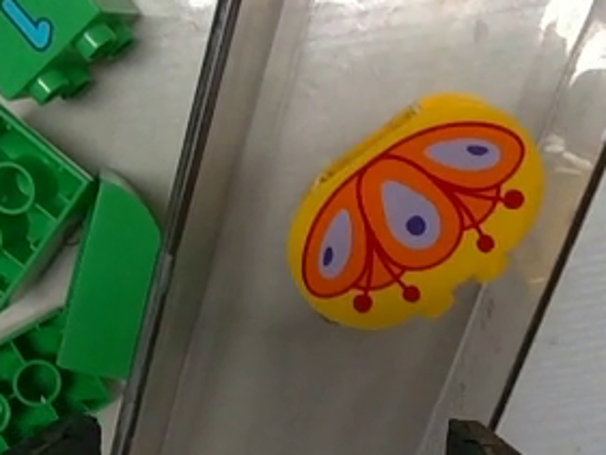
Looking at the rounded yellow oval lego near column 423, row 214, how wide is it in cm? 4.0
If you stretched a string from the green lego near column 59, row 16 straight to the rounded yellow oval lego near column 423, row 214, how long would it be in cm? 9.3
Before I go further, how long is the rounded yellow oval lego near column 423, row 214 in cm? 6.3
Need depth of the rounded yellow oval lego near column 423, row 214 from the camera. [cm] 19.5
